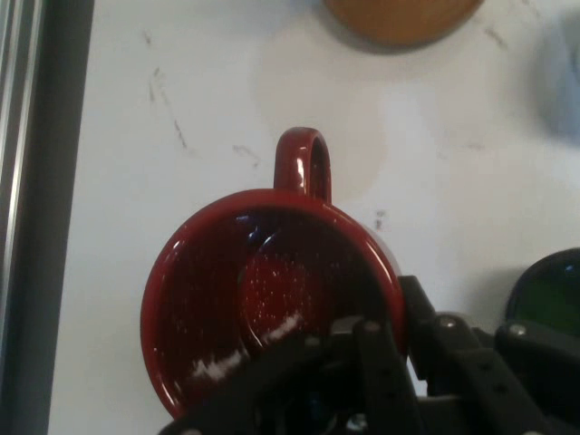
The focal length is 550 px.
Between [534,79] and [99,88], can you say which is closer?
[534,79]

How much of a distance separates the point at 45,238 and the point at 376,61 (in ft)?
1.068

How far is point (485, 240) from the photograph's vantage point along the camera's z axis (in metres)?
0.392

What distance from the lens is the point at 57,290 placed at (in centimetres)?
48.6

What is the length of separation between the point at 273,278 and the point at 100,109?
330 millimetres

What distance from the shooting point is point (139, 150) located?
18.75 inches

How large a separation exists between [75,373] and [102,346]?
0.035m

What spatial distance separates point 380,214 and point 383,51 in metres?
0.127

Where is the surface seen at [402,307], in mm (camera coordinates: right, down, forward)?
(33, 27, 164)

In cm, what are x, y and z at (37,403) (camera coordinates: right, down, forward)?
(-22.0, 16.3, 48.1)

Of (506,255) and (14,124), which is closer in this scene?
(506,255)

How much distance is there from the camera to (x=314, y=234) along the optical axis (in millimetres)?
225

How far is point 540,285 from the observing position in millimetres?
360

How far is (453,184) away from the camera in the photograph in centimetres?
40.2

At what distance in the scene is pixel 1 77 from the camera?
50.0 cm

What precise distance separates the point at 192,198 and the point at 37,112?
0.585ft

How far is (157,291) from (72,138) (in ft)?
1.168

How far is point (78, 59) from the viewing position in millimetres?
505

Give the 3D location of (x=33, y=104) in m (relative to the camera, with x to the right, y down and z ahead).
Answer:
(-0.236, -0.103, 0.507)

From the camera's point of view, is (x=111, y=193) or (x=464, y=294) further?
(x=111, y=193)

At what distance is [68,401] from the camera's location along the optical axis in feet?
1.542
